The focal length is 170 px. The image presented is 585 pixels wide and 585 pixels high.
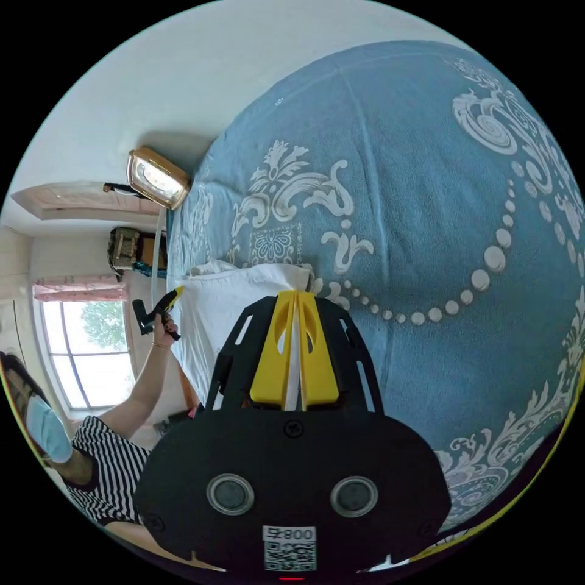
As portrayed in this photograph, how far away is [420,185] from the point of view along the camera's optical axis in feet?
0.426

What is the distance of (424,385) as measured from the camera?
0.431 feet

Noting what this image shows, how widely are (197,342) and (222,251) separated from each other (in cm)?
37.6

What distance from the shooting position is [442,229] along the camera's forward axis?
122 mm

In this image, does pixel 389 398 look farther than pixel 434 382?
Yes

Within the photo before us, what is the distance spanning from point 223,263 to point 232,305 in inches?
4.01

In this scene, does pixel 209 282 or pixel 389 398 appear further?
pixel 209 282

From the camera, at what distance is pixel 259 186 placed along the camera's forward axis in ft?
1.016

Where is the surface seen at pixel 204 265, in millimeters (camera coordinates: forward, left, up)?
(486, 282, 94)

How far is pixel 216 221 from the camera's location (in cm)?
45.4

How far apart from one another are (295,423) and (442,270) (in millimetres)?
175

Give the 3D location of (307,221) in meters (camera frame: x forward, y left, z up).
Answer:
(0.236, -0.019, 0.109)

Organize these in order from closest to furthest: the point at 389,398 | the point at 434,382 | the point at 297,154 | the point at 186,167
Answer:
the point at 434,382 → the point at 389,398 → the point at 297,154 → the point at 186,167

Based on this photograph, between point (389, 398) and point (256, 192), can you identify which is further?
point (256, 192)

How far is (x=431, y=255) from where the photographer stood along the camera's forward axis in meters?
0.132

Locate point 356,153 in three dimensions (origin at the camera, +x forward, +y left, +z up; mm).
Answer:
(174, -83, 192)

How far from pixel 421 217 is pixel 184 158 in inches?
42.59

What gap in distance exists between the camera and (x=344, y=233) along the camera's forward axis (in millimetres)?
198

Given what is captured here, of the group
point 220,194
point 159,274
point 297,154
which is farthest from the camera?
point 159,274

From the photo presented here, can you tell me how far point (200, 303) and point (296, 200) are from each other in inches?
17.81

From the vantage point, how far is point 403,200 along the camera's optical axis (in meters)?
0.146

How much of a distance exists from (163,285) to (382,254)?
4.039 m

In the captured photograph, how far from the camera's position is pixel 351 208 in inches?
7.45
